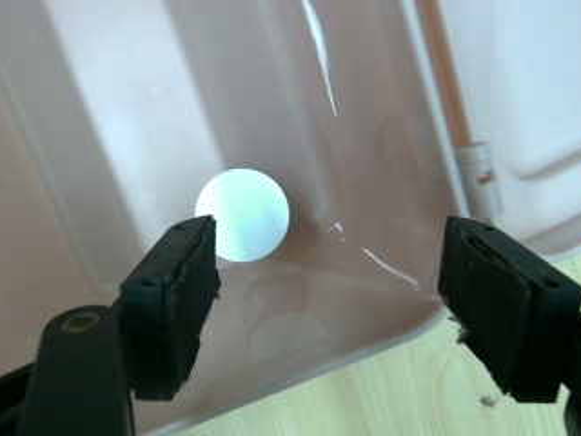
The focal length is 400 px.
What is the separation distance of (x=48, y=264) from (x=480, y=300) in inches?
8.33

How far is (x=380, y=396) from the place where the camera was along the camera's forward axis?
0.25m

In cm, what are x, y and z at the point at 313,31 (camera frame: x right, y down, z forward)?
(1.2, -10.0, 21.1)

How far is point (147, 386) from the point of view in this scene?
7.3 cm

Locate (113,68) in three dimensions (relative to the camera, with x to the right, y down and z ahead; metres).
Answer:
(-0.091, -0.077, 0.202)

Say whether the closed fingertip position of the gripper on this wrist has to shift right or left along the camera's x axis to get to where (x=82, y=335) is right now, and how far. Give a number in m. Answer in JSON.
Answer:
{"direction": "left", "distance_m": 0.042}

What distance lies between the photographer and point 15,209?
0.20 metres

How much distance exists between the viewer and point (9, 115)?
0.648 feet

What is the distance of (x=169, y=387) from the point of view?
73 millimetres

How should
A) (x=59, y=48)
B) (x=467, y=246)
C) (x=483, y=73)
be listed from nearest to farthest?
1. (x=467, y=246)
2. (x=483, y=73)
3. (x=59, y=48)

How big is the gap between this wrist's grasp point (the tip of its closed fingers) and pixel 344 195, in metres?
0.12

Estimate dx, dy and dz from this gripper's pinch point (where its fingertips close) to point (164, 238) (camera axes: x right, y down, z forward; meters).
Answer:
(-0.038, -0.002, -0.024)

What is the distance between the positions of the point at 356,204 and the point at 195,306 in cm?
16.1

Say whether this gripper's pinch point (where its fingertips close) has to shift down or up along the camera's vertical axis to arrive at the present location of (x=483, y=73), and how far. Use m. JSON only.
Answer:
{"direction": "up", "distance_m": 0.052}

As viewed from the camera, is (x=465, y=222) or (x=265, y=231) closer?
(x=465, y=222)

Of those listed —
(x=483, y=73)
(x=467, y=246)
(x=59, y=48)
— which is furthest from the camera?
(x=59, y=48)

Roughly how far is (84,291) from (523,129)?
0.22 metres

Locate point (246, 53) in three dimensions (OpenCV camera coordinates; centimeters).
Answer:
(-2.4, -8.8, 21.0)

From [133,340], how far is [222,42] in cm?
17.9

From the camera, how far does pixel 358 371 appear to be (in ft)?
0.82

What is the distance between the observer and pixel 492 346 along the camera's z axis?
3.00 inches

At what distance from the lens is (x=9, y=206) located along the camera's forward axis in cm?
20.3

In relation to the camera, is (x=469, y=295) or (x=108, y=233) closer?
(x=469, y=295)

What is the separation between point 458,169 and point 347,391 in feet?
0.62

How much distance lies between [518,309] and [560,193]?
0.288ft

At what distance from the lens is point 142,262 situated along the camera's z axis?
7.7cm

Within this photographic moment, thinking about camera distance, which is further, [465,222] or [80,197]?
[80,197]
